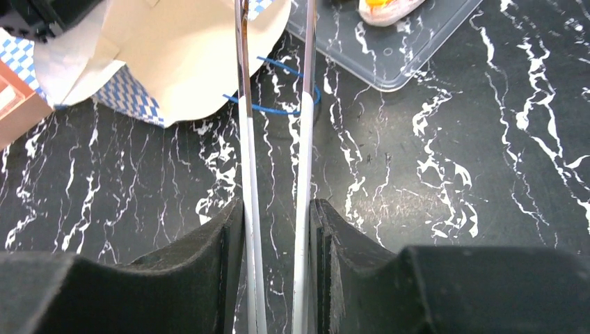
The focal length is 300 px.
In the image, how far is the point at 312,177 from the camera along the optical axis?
366 mm

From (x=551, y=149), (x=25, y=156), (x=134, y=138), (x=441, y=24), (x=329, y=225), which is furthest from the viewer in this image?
(x=25, y=156)

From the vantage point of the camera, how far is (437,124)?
13.74 inches

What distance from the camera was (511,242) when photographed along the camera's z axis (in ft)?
0.983

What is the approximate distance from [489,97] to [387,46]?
137mm

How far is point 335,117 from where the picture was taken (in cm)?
38.2

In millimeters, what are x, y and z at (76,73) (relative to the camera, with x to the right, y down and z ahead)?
(-196, -86, 267)

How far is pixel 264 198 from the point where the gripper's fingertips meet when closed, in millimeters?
228

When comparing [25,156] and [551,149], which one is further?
[25,156]

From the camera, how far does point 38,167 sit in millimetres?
479

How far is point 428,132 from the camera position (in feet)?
1.145

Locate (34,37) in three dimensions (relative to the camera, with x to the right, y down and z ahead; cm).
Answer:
(-19.9, -10.1, 22.7)

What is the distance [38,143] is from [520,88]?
2.296 ft

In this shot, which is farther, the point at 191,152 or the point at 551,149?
the point at 191,152

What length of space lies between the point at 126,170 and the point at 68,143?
132 millimetres

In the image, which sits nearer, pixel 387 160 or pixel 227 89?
pixel 387 160

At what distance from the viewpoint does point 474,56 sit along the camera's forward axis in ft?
1.182

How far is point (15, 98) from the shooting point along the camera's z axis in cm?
48.1

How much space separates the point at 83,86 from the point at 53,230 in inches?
11.30

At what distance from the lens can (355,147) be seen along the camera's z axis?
0.365m

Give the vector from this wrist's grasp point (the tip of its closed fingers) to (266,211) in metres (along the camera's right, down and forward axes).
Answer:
(-0.028, 0.033, 0.220)

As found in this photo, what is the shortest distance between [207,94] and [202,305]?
37.5 cm

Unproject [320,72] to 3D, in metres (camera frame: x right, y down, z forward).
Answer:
(0.034, -0.131, 0.406)

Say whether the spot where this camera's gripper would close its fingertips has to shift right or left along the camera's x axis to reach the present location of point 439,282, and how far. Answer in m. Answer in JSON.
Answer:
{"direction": "right", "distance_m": 0.024}

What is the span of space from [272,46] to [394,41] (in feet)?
0.533

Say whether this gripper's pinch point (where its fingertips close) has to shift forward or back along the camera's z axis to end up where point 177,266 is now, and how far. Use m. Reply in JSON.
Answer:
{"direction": "back", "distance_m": 0.086}

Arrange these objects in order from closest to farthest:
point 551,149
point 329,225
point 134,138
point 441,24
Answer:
point 329,225, point 551,149, point 441,24, point 134,138
